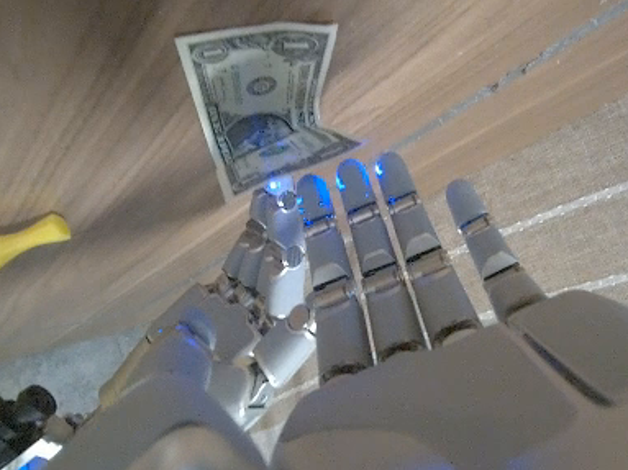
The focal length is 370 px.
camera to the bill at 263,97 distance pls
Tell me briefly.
It's 20.2cm away.
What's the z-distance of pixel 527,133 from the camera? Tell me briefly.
Depth: 42.2cm.
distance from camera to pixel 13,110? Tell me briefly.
Its depth is about 16.8cm.
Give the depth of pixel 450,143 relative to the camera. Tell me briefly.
About 36.2cm.
